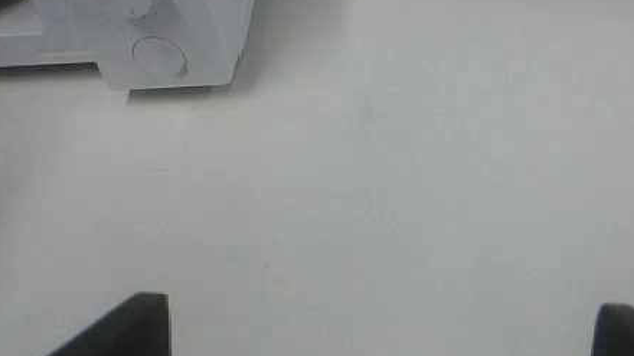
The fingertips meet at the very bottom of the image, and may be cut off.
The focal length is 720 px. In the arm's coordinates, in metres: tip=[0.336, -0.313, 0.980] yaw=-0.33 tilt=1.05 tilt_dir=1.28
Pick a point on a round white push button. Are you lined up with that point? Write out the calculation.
Round white push button: at (159, 56)
Going straight down, the gripper lands: below the image
Offset right in the image ≈ -0.168 m
Offset up in the image ≈ 0.328 m
Image right, in the arm's axes = (cos(yaw), sin(yaw)) = (cos(-0.33), sin(-0.33)) = (0.946, -0.324)
Image up, in the arm's axes = (-sin(yaw), cos(yaw)) = (0.324, 0.946)
Move = offset right × image right + offset up × image up = -0.168 × (0.946, -0.324) + 0.328 × (0.324, 0.946) = (-0.053, 0.365) m
Target = tip + move = (0.336, -0.313) + (-0.053, 0.365) = (0.283, 0.052) m
Length of the move = √((-0.053)² + 0.365²) = 0.369 m
Lined up (within 0.02 m)? 0.369 ≥ 0.02, so no
